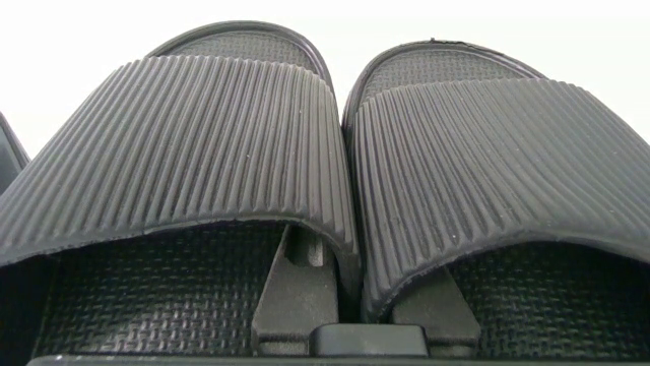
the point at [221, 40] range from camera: 0.161 m
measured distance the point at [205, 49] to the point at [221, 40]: 0.011 m
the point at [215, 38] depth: 0.162 m
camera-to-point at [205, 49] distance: 0.155 m
